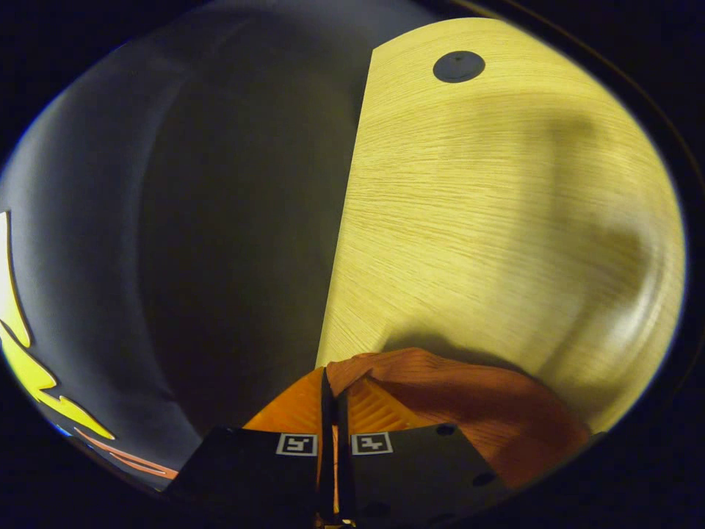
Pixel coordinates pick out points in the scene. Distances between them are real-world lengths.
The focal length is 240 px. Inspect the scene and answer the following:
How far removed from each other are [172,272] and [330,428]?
0.202 m

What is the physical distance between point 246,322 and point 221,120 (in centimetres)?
24.9

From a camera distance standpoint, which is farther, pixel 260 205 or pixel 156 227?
pixel 260 205

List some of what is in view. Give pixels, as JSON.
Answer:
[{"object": "garment", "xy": [471, 404]}]

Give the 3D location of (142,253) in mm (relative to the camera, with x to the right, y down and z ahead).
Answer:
(-190, -13, 153)

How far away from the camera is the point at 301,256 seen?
277 mm

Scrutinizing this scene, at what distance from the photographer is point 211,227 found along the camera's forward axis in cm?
19.3

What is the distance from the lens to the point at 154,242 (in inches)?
6.27

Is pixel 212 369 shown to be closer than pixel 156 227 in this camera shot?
No

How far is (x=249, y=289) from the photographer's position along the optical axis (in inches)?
9.37

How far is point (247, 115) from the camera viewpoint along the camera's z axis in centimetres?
17.9

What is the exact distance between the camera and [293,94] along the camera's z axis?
0.663 ft

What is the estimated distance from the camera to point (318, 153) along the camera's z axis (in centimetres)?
25.2

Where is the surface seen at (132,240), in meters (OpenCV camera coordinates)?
(-0.196, -0.027, 0.144)

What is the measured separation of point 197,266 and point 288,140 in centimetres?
17.8

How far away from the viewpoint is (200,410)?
0.216m

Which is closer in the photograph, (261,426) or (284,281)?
(261,426)

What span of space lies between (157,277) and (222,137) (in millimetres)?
165
